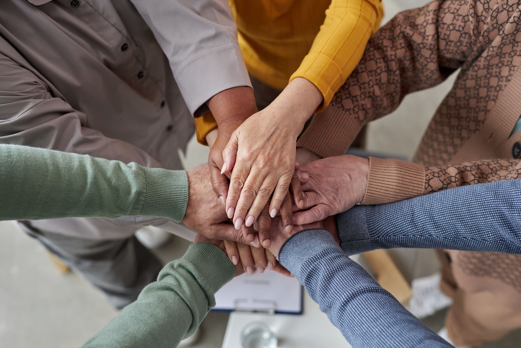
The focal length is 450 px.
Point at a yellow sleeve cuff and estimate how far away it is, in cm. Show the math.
Position in the image: (204, 127)
Endpoints: (199, 143), (209, 111)
Apparent size = √((209 - 199)² + (143 - 111)²) = 34 px
Physical size ≈ 5.8 cm
Distance = focal length · physical size / apparent size = 450 · 5.8 / 34 = 76.8 cm
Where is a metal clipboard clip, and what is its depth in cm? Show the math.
Position in the image: (255, 305)
Endpoints: (233, 304), (276, 307)
Apparent size = √((276 - 233)² + (307 - 304)²) = 43 px
Physical size ≈ 9.3 cm
Distance = focal length · physical size / apparent size = 450 · 9.3 / 43 = 97.3 cm
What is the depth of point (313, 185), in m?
0.742
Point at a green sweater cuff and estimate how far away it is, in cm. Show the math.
Position in the image: (209, 266)
Endpoints: (190, 245), (224, 283)
Apparent size = √((224 - 190)² + (283 - 245)²) = 51 px
Physical size ≈ 8.2 cm
Distance = focal length · physical size / apparent size = 450 · 8.2 / 51 = 72.4 cm
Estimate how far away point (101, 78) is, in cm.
74.1
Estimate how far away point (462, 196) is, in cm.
65.2
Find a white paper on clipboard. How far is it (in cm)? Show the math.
Position in the image: (260, 294)
Endpoints: (215, 294), (301, 293)
Apparent size = √((301 - 215)² + (294 - 293)²) = 86 px
Physical size ≈ 18.7 cm
Distance = focal length · physical size / apparent size = 450 · 18.7 / 86 = 97.8 cm
